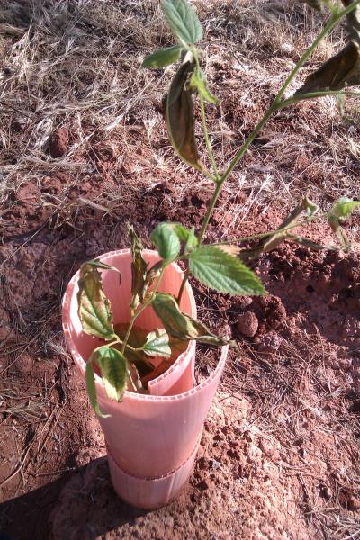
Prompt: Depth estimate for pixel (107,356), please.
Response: 58.8 centimeters or so.

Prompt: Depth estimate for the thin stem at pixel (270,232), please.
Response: 61.8 centimeters or so.

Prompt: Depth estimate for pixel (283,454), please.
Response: 89.9 centimeters or so.

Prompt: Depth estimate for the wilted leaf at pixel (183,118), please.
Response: 58.7 centimeters or so.

